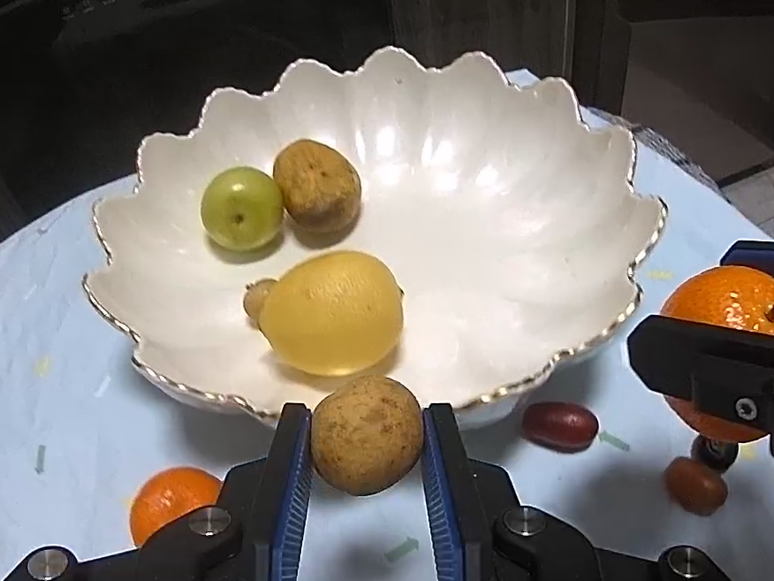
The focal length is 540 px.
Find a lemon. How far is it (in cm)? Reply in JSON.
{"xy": [330, 317], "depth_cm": 21.8}
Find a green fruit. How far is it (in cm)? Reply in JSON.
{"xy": [241, 205], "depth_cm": 29.3}
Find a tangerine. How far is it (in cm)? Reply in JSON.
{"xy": [173, 493], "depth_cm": 18.5}
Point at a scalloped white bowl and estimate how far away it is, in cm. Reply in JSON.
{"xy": [506, 217], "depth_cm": 31.8}
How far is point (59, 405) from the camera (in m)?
0.255
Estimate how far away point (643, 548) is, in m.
0.178
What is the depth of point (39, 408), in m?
0.254
